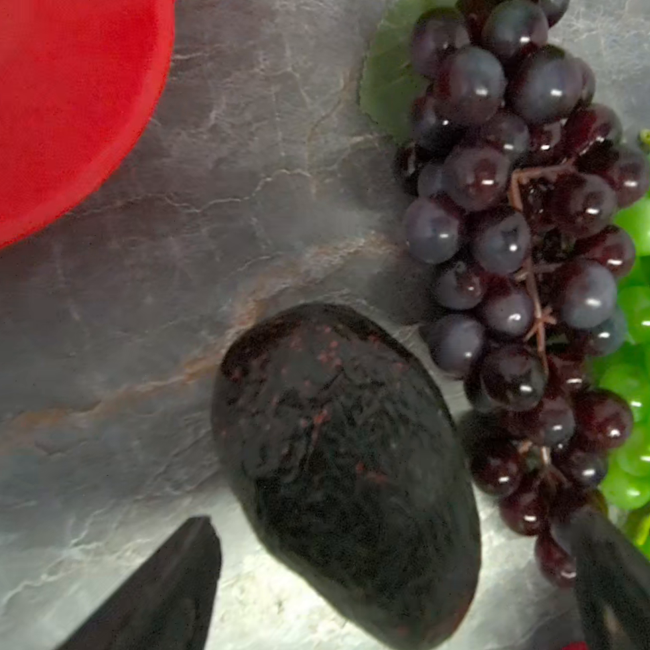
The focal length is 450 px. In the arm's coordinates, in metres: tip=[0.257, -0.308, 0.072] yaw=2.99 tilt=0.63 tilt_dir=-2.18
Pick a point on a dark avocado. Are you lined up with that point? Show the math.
Dark avocado: pixel (346, 476)
Where the gripper would land if it went straight down: (378, 548)
Gap right in the picture ≈ -0.006 m
Gap up in the picture ≈ 0.014 m
Picture right, in the arm's axes = (cos(yaw), sin(yaw)) = (cos(2.99), sin(2.99)) = (-0.989, 0.151)
Picture up, in the arm's axes = (-sin(yaw), cos(yaw)) = (-0.151, -0.989)
Move = gap right × picture right + gap up × picture up = -0.006 × (-0.989, 0.151) + 0.014 × (-0.151, -0.989) = (0.004, -0.015) m
Goal = tip + move = (0.257, -0.308) + (0.004, -0.015) = (0.261, -0.323) m
Distance to move = √(0.004² + (-0.015)²) = 0.016 m
Lined up (within 0.02 m)? 0.016 < 0.02, so yes
